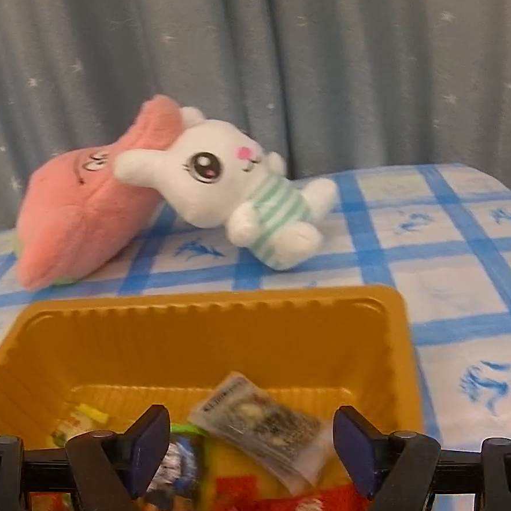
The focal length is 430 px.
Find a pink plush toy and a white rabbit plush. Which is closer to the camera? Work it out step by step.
Pink plush toy: at (77, 214), depth ≈ 37.9 cm
White rabbit plush: at (215, 176), depth ≈ 33.8 cm
Comparison: 33.8 < 37.9
Closer to the camera: white rabbit plush
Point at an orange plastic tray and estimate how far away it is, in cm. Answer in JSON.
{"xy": [321, 350], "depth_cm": 26.4}
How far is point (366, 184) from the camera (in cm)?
51.6
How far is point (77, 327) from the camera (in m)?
0.291
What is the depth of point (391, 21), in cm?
46.8
